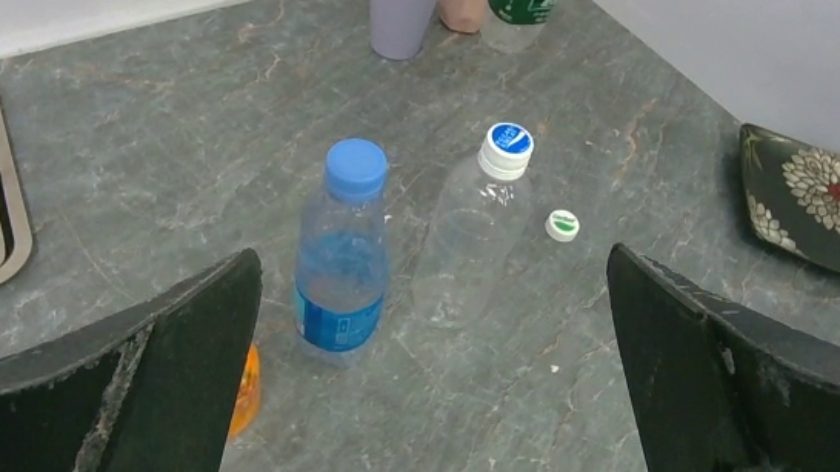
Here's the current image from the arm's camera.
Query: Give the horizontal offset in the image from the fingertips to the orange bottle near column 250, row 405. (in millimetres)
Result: Close to 129 millimetres left.
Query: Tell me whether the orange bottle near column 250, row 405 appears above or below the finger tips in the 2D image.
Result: The orange bottle near column 250, row 405 appears below the finger tips in the 2D image.
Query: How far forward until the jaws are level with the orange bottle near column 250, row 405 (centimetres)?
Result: Looks like 7 centimetres.
